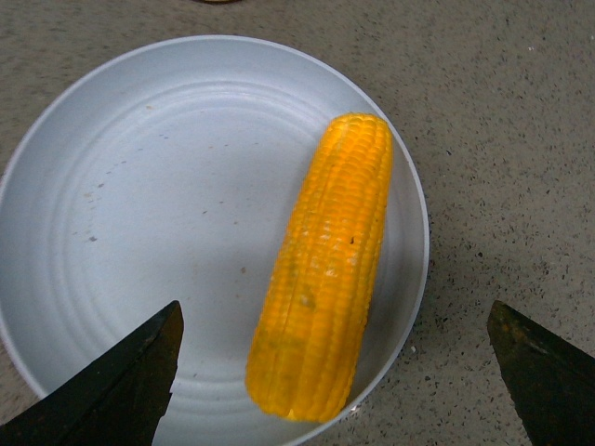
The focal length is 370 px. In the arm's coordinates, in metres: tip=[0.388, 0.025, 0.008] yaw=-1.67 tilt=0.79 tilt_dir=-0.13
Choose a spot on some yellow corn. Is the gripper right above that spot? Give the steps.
Yellow corn: pixel (325, 265)
Spot straight below the gripper: (309, 316)
Offset right in the picture ≈ 0.007 m
Offset up in the picture ≈ 0.023 m
Picture right, in the arm's axes = (cos(yaw), sin(yaw)) = (cos(-1.67), sin(-1.67)) = (-0.099, -0.995)
Picture up, in the arm's axes = (-sin(yaw), cos(yaw)) = (0.995, -0.099)
Move = offset right * picture right + offset up * picture up = 0.007 * (-0.099, -0.995) + 0.023 * (0.995, -0.099) = (0.022, -0.009) m
Target = tip + move = (0.388, 0.025) + (0.022, -0.009) = (0.410, 0.016) m
Distance to move = sqrt(0.022^2 + (-0.009)^2) = 0.024 m
Lined up (within 0.02 m)? 0.024 >= 0.02, so no
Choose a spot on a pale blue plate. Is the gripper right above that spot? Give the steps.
Pale blue plate: pixel (140, 214)
Spot straight below the gripper: (309, 316)
Offset right in the picture ≈ -0.094 m
Offset up in the picture ≈ 0.056 m
Picture right, in the arm's axes = (cos(yaw), sin(yaw)) = (cos(-1.67), sin(-1.67)) = (-0.099, -0.995)
Picture up, in the arm's axes = (-sin(yaw), cos(yaw)) = (0.995, -0.099)
Move = offset right * picture right + offset up * picture up = -0.094 * (-0.099, -0.995) + 0.056 * (0.995, -0.099) = (0.065, 0.088) m
Target = tip + move = (0.388, 0.025) + (0.065, 0.088) = (0.453, 0.113) m
Distance to move = sqrt(0.065^2 + 0.088^2) = 0.109 m
Lined up (within 0.02 m)? 0.109 >= 0.02, so no
